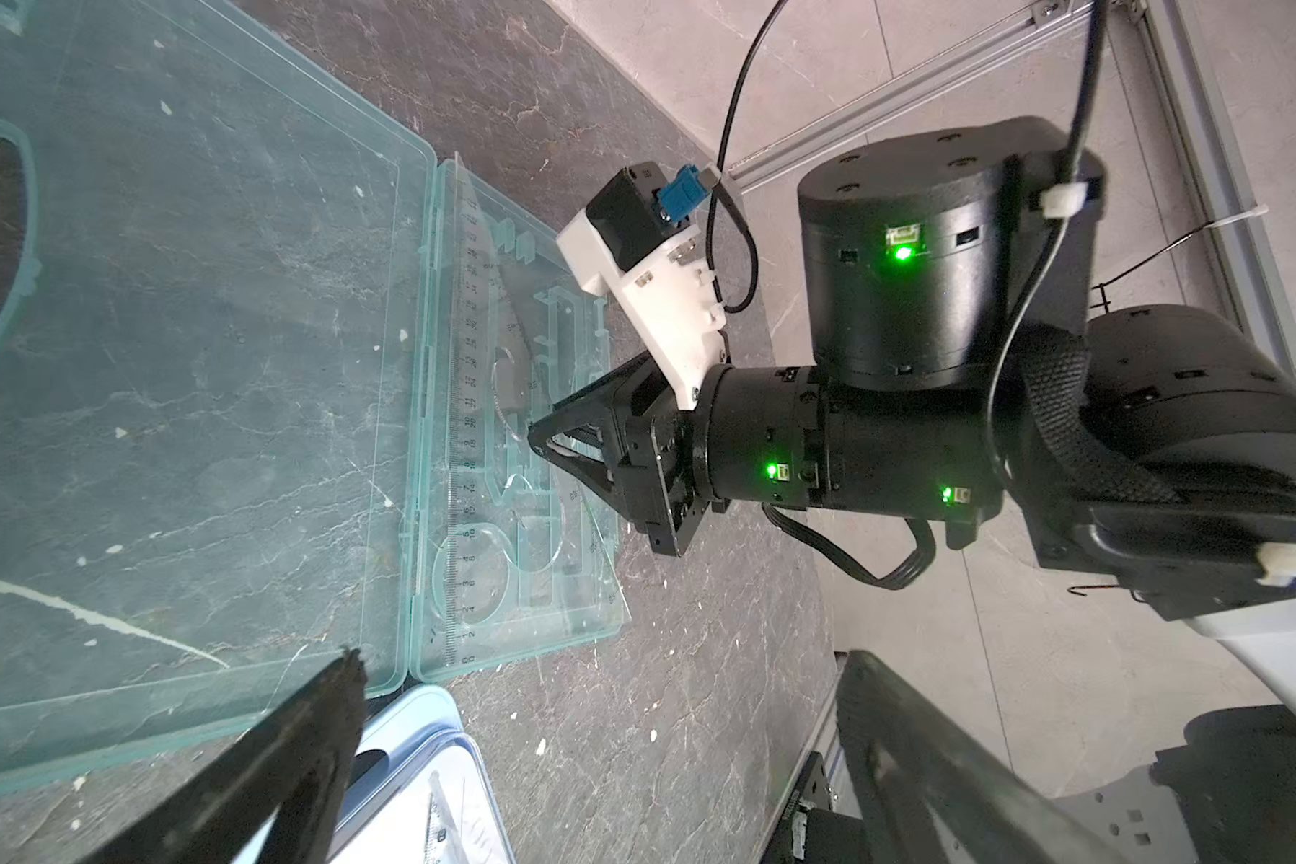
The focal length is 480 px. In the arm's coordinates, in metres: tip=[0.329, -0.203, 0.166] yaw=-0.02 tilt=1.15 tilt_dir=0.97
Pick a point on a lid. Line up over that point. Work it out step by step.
Lid: at (159, 448)
Spot straight below the gripper: (296, 664)
Error right in the image ≈ -0.058 m
Error up in the image ≈ 0.063 m
Image right, in the arm's axes = (cos(yaw), sin(yaw)) = (cos(-0.02), sin(-0.02)) = (1.000, -0.020)
Image up, in the arm's axes = (-sin(yaw), cos(yaw)) = (0.020, 1.000)
Move = error right × image right + error up × image up = -0.058 × (1.000, -0.020) + 0.063 × (0.020, 1.000) = (-0.057, 0.064) m
New position = tip + move = (0.329, -0.203) + (-0.057, 0.064) = (0.272, -0.139) m
Length of the move = √((-0.057)² + 0.064²) = 0.086 m
Lined up before moving (within 0.02 m)? 0.086 ≥ 0.02, so no
